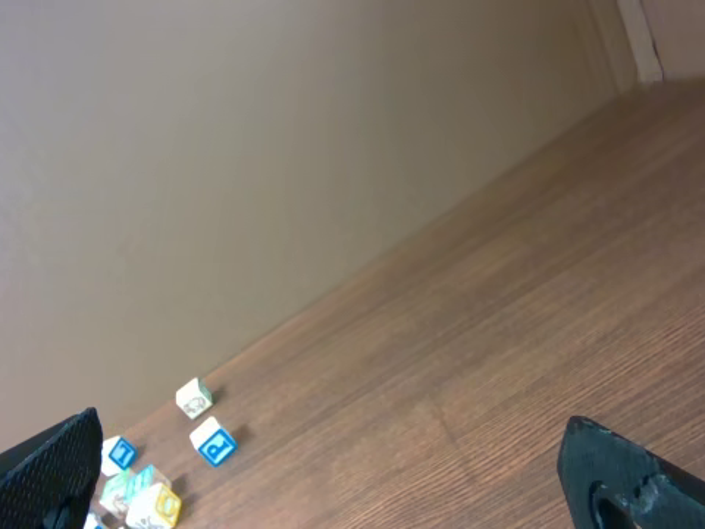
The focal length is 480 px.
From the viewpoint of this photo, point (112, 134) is 53.2 centimetres away.
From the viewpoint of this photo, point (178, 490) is 45.1 centimetres away.
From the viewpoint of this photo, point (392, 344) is 46.3 centimetres away.
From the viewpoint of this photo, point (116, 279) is 57.9 centimetres away.
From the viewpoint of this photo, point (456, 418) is 34.4 centimetres away.
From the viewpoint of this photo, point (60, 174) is 53.0 centimetres away.
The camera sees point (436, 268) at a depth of 54.1 centimetres.
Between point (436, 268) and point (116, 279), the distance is 39.0 centimetres.
